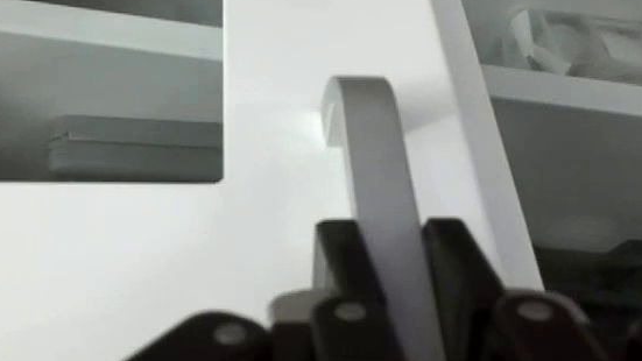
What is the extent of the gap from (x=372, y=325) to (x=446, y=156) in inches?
3.80

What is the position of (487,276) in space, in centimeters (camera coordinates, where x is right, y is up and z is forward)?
(2.7, -1.6, 14.4)

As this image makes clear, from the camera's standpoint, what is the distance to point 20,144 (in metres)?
0.477

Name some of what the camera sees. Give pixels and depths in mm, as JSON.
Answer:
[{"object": "bar handle", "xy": [368, 141], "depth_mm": 188}]

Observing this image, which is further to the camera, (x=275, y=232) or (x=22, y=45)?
(x=22, y=45)

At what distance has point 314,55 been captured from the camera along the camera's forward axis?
0.230 meters

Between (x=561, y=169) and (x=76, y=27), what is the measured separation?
0.968 ft

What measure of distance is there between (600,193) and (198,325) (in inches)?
18.47

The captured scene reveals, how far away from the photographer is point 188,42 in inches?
17.64

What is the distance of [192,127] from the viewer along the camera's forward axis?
0.475 m

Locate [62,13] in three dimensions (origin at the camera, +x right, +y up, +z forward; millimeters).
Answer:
(-135, 87, 436)

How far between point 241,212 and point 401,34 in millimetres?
73

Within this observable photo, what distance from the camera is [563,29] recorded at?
703 millimetres

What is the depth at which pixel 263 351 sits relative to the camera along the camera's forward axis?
11.7 cm

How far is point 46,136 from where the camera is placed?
0.473 meters

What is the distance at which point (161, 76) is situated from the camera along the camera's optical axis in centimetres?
45.1

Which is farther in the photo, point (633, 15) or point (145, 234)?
point (633, 15)

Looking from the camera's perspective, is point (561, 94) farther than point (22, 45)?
Yes
